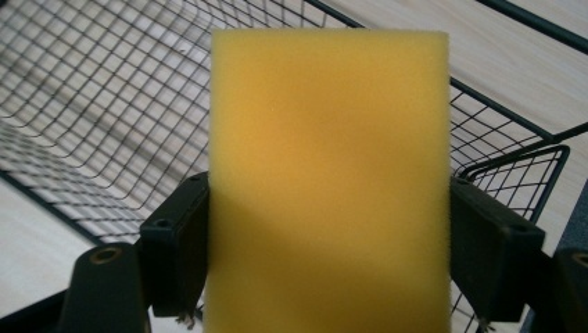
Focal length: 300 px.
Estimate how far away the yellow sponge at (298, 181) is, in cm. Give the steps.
Real size ≈ 6.6 cm
Edges: (210, 181), (448, 181)
Size in pixels = 448 - 210 = 238 px
Distance from the camera = focal length * real size / size in pixels = 300 * 6.6 / 238 = 8.3 cm
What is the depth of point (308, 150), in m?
0.080
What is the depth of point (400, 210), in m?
0.081
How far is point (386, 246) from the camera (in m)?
0.080
